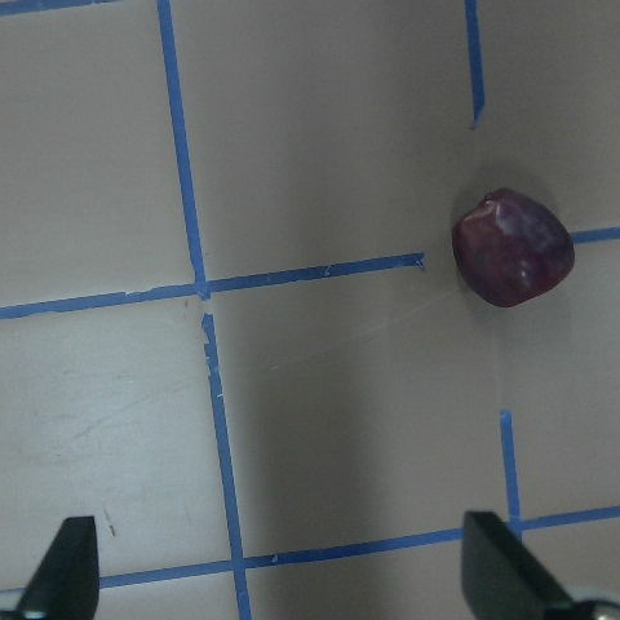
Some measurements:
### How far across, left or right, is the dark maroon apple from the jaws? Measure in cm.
19.2 centimeters right

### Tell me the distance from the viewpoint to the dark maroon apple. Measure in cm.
43.9 centimeters

